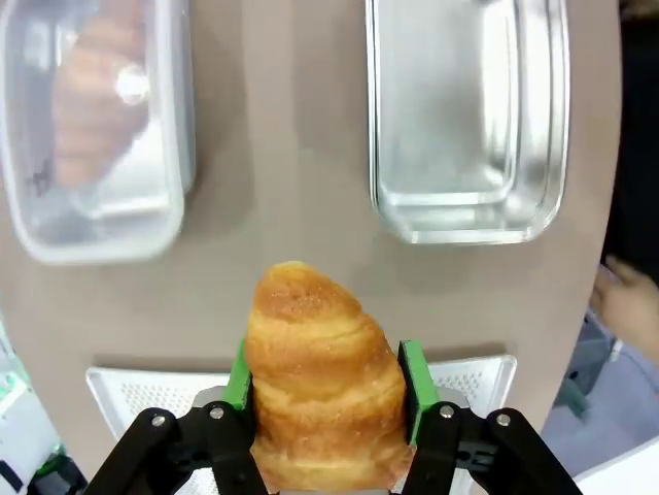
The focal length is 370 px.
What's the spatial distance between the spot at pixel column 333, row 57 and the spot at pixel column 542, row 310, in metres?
0.276 meters

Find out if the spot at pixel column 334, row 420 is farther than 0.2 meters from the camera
no

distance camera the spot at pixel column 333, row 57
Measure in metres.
0.221 meters

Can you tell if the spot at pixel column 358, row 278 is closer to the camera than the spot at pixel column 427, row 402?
no

